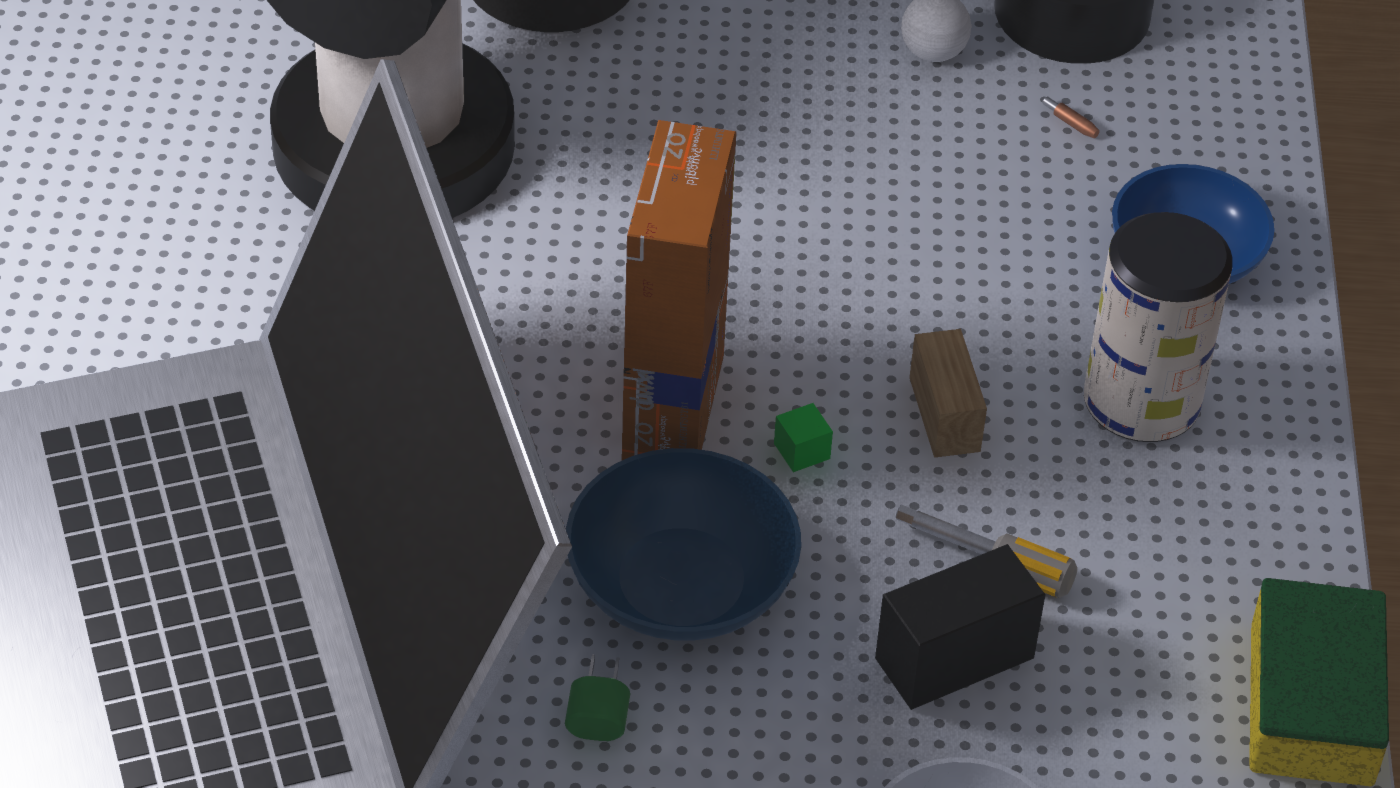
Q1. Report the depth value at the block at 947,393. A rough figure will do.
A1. About 1.8 metres.

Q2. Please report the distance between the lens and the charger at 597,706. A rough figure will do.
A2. About 1.7 metres.

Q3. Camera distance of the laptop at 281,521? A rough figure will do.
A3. About 1.8 metres.

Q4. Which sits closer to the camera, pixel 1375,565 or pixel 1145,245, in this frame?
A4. Pixel 1145,245.

